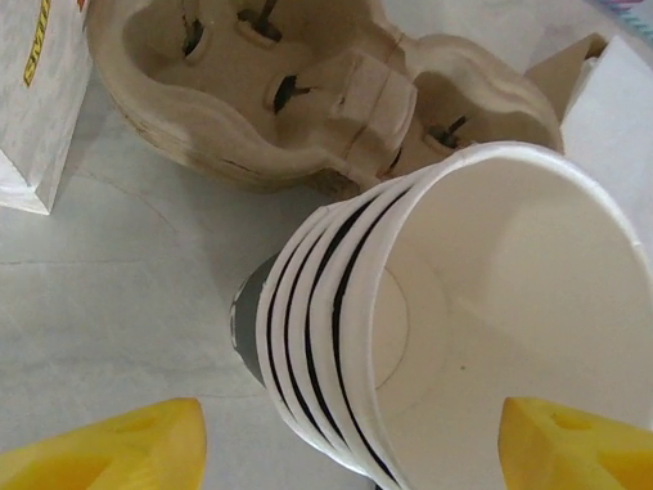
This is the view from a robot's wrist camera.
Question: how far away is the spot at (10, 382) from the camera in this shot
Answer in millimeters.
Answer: 223 mm

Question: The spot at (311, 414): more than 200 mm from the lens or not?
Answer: no

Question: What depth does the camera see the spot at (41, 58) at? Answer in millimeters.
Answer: 143 mm

